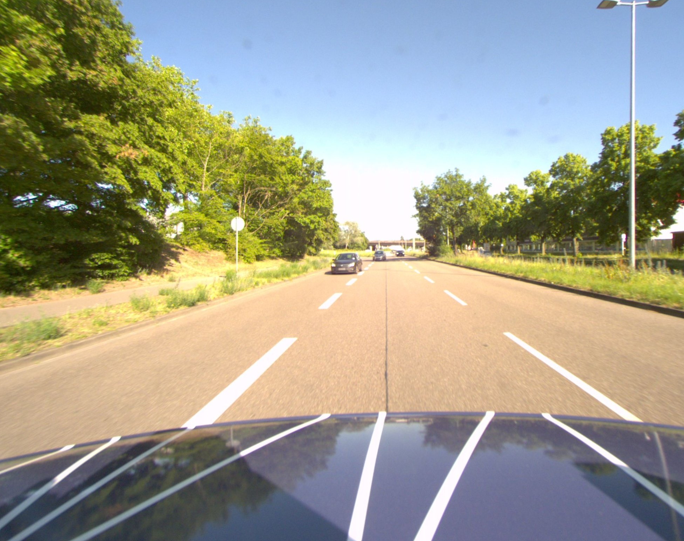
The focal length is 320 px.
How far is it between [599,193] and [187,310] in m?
41.4

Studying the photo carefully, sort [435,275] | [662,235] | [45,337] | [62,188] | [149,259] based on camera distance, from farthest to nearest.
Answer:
[662,235], [435,275], [149,259], [62,188], [45,337]

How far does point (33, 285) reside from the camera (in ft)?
34.3

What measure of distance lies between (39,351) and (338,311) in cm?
567

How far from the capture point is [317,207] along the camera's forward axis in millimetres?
28512

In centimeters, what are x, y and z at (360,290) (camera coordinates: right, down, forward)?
(87, 82, 1330)

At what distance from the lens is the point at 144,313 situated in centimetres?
856

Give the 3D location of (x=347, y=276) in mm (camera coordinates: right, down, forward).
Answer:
(505, 365, 20129)

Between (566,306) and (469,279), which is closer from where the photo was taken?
(566,306)

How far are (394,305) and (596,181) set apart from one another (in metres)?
37.4

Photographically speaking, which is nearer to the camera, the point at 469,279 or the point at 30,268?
the point at 30,268

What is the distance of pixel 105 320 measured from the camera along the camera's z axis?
8215 millimetres

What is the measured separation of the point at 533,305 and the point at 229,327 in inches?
322

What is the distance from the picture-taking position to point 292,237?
36.1m

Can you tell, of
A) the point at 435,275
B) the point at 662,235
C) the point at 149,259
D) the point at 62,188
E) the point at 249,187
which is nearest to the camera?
the point at 62,188

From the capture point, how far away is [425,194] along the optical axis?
34927 millimetres

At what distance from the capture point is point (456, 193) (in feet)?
106

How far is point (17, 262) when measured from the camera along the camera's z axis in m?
9.98

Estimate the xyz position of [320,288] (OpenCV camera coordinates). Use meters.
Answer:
(-0.82, 0.78, 14.44)

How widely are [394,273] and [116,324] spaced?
1725cm

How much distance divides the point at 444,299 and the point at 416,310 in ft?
7.13

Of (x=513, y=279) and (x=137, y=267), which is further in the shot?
(x=137, y=267)

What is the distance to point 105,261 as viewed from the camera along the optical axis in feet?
41.3
